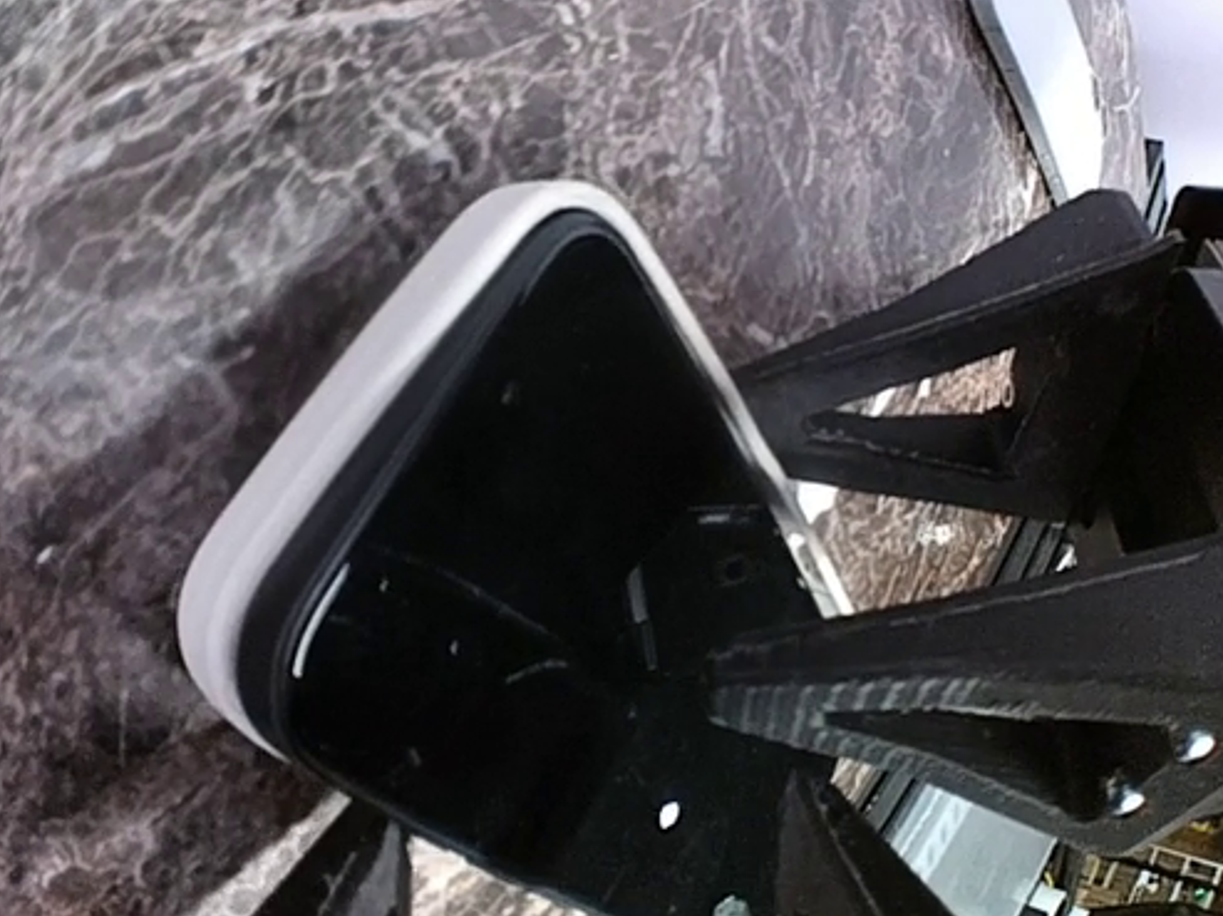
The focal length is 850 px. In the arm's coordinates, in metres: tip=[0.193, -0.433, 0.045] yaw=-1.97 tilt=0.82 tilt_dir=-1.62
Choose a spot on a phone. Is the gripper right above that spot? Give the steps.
Phone: pixel (462, 597)
Where the gripper would land: (557, 805)
Offset right in the image ≈ -0.010 m
Offset up in the image ≈ 0.032 m
Image right, in the arm's axes = (cos(yaw), sin(yaw)) = (cos(-1.97), sin(-1.97)) = (-0.389, -0.921)
Image up, in the arm's axes = (-sin(yaw), cos(yaw)) = (0.921, -0.389)
Move = offset right * image right + offset up * image up = -0.010 * (-0.389, -0.921) + 0.032 * (0.921, -0.389) = (0.033, -0.003) m
New position = tip + move = (0.193, -0.433) + (0.033, -0.003) = (0.226, -0.436) m
Length of the move = sqrt(0.033^2 + (-0.003)^2) = 0.033 m
Lined up (within 0.02 m)? 0.033 >= 0.02, so no
